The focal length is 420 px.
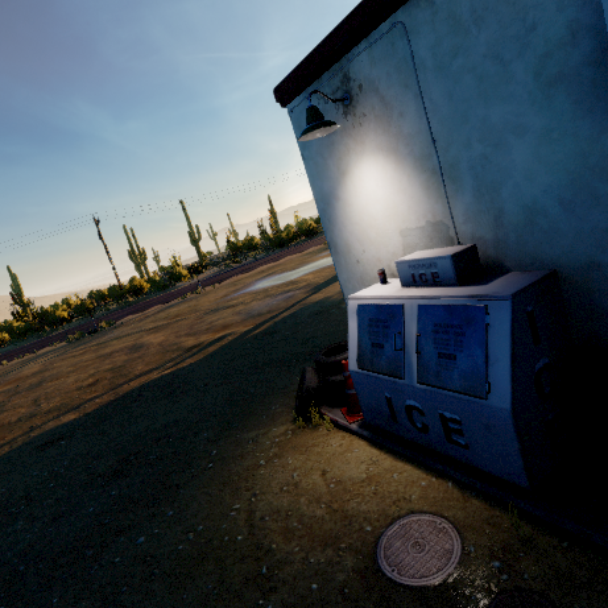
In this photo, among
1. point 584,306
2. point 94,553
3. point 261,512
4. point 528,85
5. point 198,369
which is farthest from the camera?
point 198,369

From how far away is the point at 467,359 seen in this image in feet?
11.3

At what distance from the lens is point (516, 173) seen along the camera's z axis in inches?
134

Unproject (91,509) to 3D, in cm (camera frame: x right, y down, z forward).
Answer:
(-286, 276, 568)

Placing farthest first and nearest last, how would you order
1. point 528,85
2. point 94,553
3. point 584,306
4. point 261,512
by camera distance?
point 94,553
point 261,512
point 584,306
point 528,85

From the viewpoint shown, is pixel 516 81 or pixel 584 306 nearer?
pixel 516 81

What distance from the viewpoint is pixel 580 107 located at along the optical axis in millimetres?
2889

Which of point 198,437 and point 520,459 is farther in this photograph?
point 198,437

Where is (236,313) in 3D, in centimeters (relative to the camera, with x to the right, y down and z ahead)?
(-261, 34, 1629)

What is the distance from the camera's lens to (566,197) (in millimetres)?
3176

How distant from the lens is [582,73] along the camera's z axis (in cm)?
281

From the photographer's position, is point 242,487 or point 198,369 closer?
point 242,487

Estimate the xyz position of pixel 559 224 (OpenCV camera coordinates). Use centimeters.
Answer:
(197, -61, 329)

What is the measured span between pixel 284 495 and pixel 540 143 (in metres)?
3.95

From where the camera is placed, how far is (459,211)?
3985 millimetres

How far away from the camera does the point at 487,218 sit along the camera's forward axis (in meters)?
3.77

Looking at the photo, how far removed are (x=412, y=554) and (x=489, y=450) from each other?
1010 mm

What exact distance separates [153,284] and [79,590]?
36108mm

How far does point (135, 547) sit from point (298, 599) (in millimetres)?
2228

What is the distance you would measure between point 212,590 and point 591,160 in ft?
14.6

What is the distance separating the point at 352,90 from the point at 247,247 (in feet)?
168

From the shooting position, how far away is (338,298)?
13.0 metres

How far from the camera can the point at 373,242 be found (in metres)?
5.14
